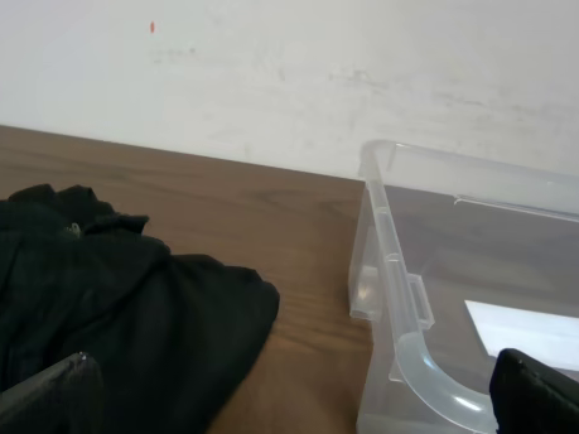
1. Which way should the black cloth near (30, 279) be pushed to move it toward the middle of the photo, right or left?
right
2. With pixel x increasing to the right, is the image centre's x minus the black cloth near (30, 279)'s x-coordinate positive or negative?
positive
